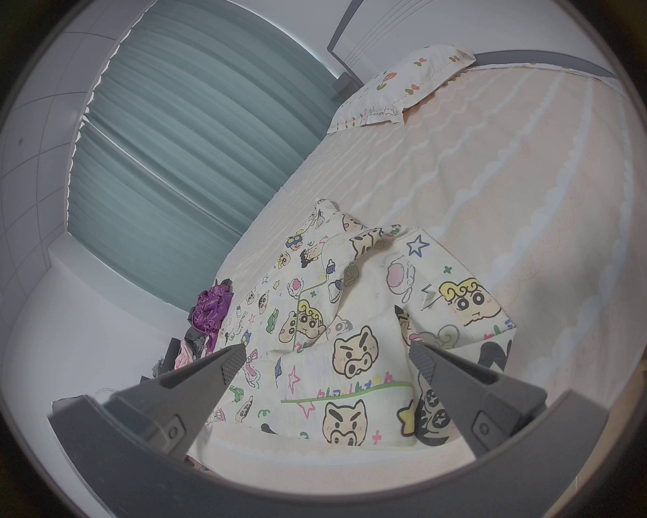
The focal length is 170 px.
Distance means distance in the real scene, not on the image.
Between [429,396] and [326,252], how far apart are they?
0.595 feet

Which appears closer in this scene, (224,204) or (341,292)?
(341,292)

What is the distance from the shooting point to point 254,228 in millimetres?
1093

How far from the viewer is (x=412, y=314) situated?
137 mm

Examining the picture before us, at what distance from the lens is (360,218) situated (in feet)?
0.89

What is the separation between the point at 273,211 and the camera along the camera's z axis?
900 millimetres

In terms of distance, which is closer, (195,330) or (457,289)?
(457,289)

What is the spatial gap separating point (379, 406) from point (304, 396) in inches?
3.11

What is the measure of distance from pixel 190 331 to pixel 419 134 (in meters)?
1.07

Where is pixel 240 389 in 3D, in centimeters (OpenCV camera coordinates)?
(-14.6, 22.7, 24.5)

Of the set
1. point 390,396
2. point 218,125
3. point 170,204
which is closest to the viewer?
point 390,396

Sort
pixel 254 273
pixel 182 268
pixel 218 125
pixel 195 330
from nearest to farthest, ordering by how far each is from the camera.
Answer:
pixel 254 273 < pixel 195 330 < pixel 218 125 < pixel 182 268

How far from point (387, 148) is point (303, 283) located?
0.33m

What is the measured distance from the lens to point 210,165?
4.046ft

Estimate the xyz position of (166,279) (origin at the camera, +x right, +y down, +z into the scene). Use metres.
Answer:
(-1.952, 0.252, 1.711)

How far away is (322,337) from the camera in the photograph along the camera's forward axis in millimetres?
202

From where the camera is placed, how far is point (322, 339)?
200 mm

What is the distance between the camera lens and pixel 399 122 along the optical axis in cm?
34.7

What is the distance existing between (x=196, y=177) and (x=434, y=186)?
70.28 inches

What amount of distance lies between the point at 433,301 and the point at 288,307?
223 mm

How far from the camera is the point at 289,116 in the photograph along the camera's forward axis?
117.0cm

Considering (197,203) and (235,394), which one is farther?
(197,203)

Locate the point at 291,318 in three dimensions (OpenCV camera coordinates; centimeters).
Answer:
(-5.1, 9.4, 26.9)
